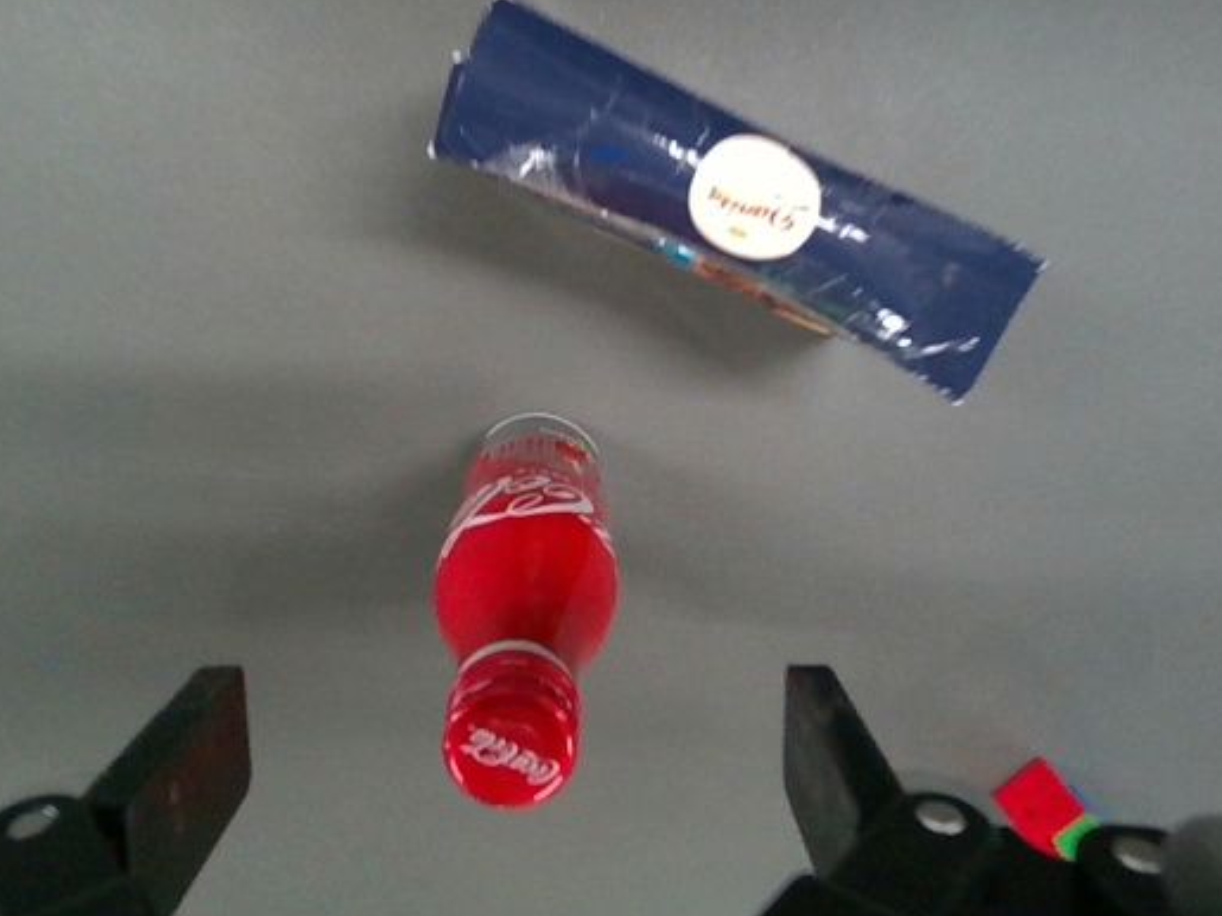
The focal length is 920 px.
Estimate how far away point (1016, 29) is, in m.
0.33
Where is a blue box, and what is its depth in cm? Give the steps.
Position in the image: (736, 195)
Endpoints: (453, 66), (1000, 336)
Apparent size = sqrt((1000 - 453)^2 + (336 - 66)^2) = 610 px
Actual size ≈ 15.2 cm
Distance = focal length * actual size / apparent size = 920 * 15.2 / 610 = 22.9 cm
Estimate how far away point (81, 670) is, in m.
0.37
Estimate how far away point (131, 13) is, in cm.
32.8
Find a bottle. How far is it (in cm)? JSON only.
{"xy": [525, 608], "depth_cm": 22.3}
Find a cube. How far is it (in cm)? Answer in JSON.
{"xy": [1045, 796], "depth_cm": 37.2}
